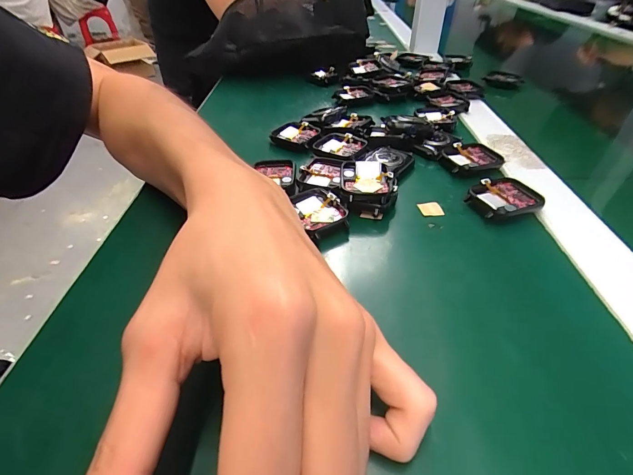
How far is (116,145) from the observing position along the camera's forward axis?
28.9 centimetres

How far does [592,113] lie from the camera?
49.26 inches

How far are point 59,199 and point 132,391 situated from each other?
187.4 centimetres

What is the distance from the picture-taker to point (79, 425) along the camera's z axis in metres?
0.149

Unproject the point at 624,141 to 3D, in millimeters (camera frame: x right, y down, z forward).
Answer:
(609, -190, 689)

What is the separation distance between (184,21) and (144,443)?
0.972m

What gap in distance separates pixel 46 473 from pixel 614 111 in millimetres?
1632

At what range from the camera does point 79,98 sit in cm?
27.4

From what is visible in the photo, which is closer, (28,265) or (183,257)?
(183,257)

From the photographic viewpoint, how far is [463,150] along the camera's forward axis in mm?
298

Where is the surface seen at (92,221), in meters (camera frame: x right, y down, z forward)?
(-0.962, -0.067, 1.492)

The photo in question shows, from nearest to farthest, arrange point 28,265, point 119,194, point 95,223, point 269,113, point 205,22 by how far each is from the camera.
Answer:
point 269,113
point 205,22
point 28,265
point 95,223
point 119,194

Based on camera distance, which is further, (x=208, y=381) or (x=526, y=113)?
(x=526, y=113)

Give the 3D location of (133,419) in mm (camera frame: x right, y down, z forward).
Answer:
(-55, 54, 104)

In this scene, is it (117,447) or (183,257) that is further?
(183,257)

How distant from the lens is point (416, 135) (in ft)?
1.016

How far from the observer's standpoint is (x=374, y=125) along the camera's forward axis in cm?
34.2

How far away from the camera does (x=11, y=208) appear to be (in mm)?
1495

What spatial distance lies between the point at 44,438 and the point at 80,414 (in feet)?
0.046

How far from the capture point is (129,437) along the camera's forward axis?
0.101m

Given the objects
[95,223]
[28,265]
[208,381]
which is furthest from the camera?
[95,223]

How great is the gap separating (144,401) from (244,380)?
42 millimetres

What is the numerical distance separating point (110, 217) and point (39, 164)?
55.95 inches
